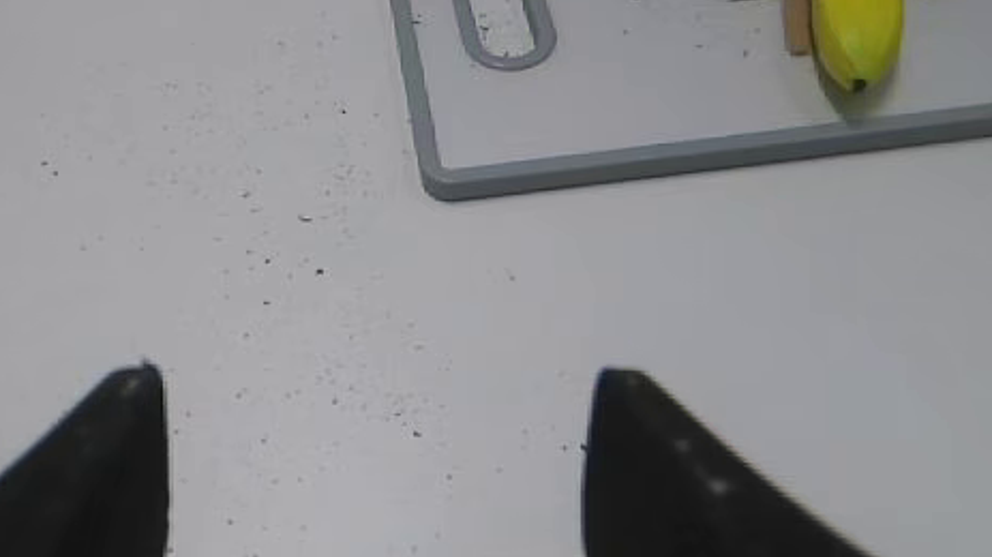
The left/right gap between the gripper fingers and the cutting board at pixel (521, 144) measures 2.5 inches to the right.
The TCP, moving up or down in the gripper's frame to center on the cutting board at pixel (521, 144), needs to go 2.6 inches down.
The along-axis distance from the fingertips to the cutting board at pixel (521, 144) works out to 11.6 inches.
